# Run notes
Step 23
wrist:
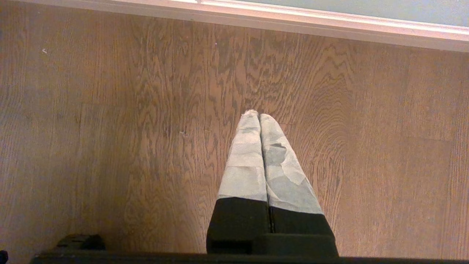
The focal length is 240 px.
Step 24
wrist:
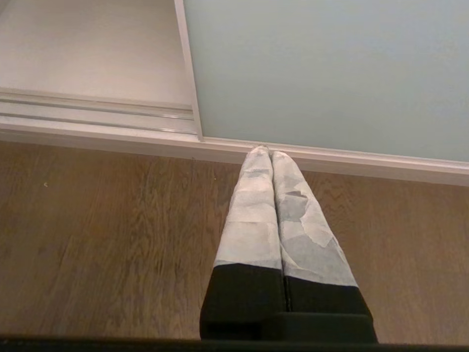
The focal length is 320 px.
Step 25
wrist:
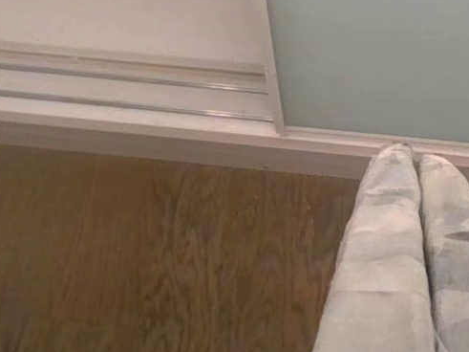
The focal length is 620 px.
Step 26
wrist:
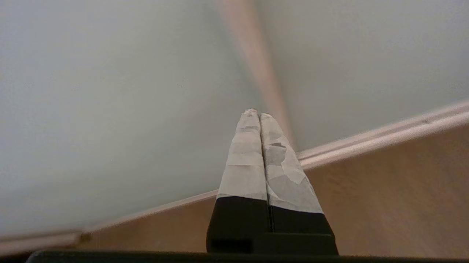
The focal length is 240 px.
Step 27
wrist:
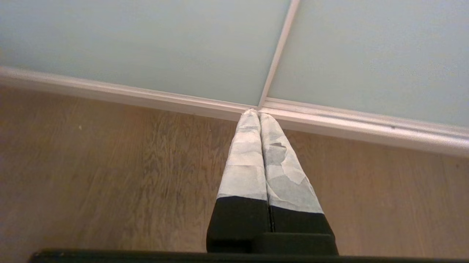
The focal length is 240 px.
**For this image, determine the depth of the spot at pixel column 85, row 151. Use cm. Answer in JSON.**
{"estimate_cm": 71.7}

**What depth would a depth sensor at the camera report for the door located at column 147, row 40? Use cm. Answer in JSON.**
{"estimate_cm": 54.3}

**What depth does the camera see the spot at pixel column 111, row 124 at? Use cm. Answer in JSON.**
{"estimate_cm": 76.3}

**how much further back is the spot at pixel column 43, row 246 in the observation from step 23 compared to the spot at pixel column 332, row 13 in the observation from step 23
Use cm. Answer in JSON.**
{"estimate_cm": 10.3}

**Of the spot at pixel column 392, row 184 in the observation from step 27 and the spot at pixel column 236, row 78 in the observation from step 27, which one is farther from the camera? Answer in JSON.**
{"estimate": "spot at pixel column 392, row 184 in the observation from step 27"}

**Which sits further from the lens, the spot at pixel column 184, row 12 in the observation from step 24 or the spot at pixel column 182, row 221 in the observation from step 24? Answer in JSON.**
{"estimate": "spot at pixel column 182, row 221 in the observation from step 24"}

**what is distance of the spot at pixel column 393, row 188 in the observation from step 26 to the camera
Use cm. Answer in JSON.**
{"estimate_cm": 76.2}

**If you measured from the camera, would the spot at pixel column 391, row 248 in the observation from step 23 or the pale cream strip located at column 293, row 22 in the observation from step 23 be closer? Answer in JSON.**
{"estimate": "pale cream strip located at column 293, row 22 in the observation from step 23"}

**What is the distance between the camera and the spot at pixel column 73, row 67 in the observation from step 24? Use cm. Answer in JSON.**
{"estimate_cm": 84.1}

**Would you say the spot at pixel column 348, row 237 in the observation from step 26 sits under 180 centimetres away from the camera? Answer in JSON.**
{"estimate": true}

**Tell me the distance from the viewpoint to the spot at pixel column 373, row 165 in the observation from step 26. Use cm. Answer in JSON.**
{"estimate_cm": 79.8}

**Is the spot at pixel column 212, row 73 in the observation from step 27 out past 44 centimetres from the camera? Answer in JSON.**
{"estimate": true}

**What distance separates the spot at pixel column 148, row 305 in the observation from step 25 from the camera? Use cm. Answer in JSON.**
{"estimate_cm": 75.8}

